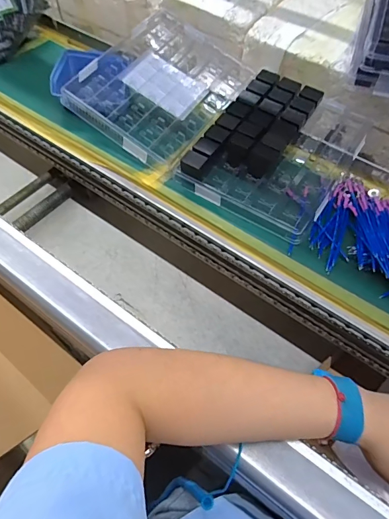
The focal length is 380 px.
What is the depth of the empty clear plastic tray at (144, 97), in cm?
51.0
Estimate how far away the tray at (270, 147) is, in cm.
47.1
